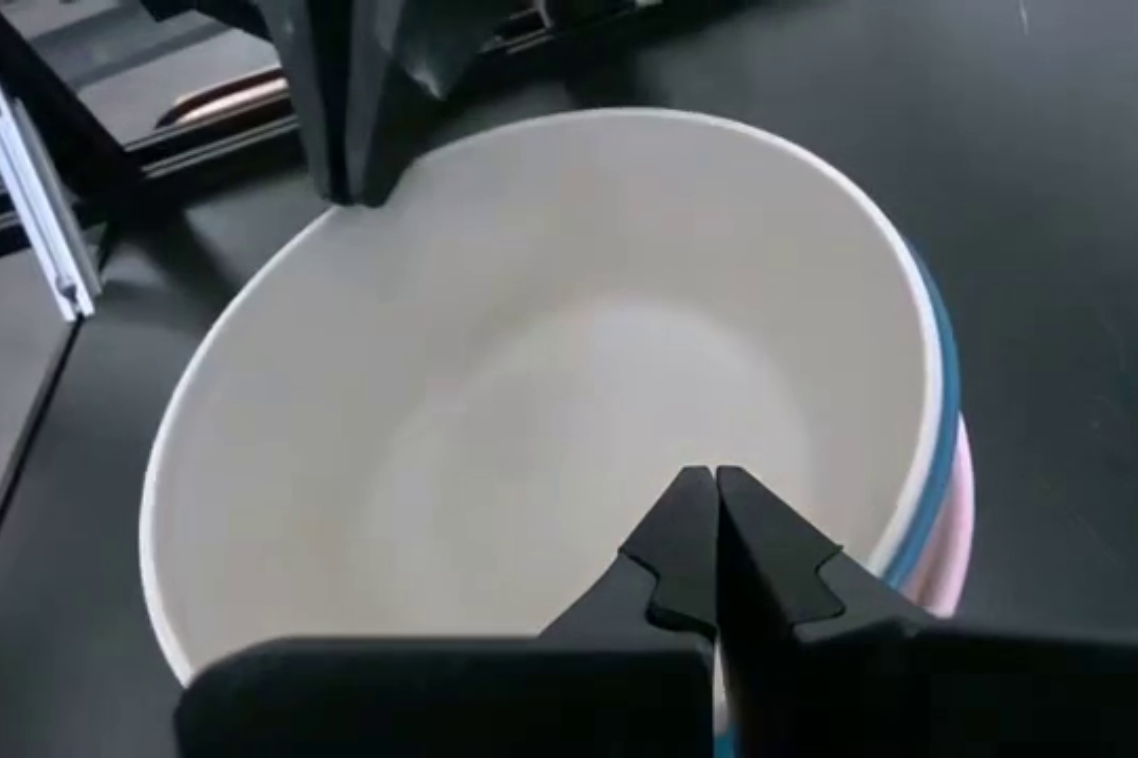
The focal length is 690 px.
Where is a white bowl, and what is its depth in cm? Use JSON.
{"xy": [620, 304], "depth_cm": 21.7}
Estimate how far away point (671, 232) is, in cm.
20.2
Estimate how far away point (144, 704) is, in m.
0.253
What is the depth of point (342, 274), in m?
0.192
